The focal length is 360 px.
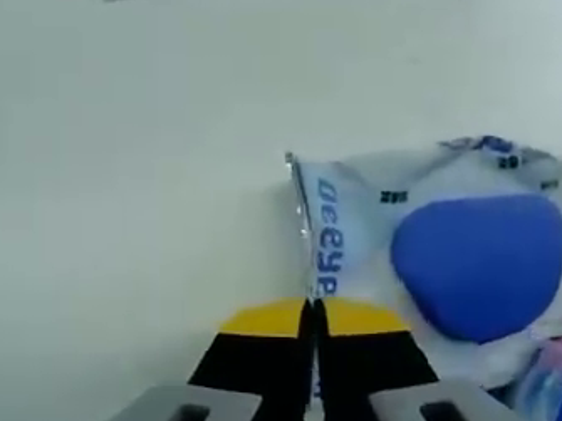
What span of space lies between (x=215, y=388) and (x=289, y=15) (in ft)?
0.642

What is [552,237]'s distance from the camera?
14.9 cm

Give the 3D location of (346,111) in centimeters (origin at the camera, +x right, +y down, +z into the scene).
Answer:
(3.4, -5.1, 18.0)

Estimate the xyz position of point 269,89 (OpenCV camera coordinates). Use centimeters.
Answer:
(-0.6, -6.2, 17.7)

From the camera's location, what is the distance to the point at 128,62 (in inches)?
6.74

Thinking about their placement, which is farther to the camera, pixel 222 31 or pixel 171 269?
pixel 222 31

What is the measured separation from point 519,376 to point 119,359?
18.9cm

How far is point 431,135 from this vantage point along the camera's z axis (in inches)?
7.20

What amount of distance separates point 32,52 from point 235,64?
13.3 cm

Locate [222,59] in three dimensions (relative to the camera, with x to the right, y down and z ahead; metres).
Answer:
(-0.033, -0.080, 0.178)

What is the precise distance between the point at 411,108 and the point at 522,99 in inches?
3.88

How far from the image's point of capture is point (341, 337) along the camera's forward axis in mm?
92

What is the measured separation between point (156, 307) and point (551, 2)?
1.399 feet

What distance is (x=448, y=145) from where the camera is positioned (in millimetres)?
177

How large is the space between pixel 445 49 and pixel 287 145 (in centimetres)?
13.1

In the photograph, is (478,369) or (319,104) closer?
(478,369)

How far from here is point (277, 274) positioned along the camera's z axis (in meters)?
0.158

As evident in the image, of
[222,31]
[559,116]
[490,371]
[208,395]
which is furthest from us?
[559,116]

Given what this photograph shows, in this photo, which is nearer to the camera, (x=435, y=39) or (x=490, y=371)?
(x=490, y=371)

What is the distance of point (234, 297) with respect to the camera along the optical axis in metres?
0.154

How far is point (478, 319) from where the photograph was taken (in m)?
0.142

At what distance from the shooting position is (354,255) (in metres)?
0.143

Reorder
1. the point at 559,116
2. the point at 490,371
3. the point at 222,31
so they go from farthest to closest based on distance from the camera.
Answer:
the point at 559,116, the point at 222,31, the point at 490,371
